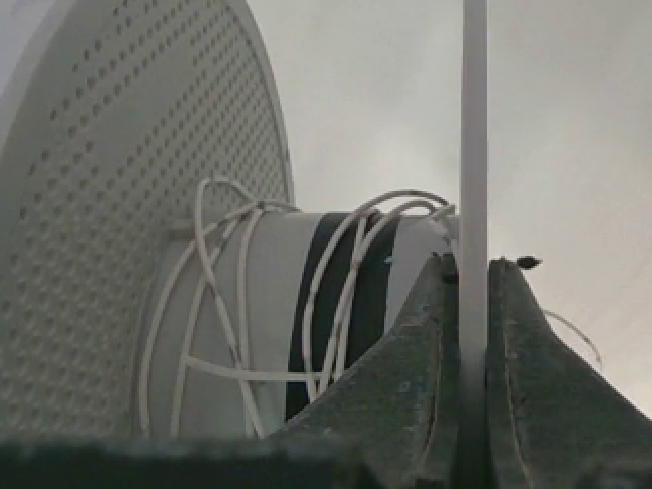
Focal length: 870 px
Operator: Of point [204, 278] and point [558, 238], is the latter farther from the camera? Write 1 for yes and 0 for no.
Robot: 1
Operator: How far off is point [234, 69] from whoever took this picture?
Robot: Roughly 20.5 cm
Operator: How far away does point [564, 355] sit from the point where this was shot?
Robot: Roughly 9.7 cm
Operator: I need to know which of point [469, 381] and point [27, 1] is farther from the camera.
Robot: Point [27, 1]
